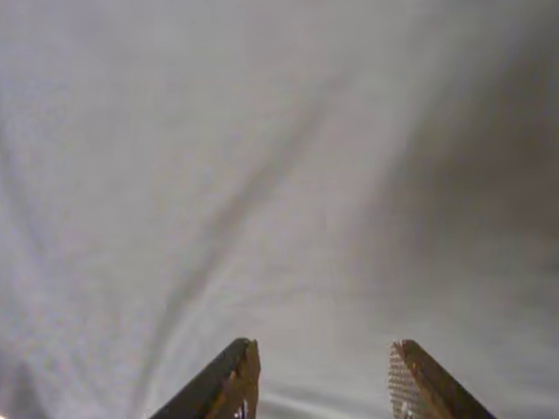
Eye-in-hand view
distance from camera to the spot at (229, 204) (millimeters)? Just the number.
232
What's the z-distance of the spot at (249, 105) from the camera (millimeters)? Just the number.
203
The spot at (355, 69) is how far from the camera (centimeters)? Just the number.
17.3
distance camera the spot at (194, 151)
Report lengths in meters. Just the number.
0.229
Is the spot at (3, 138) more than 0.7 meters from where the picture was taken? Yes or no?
no
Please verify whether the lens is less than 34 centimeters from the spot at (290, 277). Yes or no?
yes
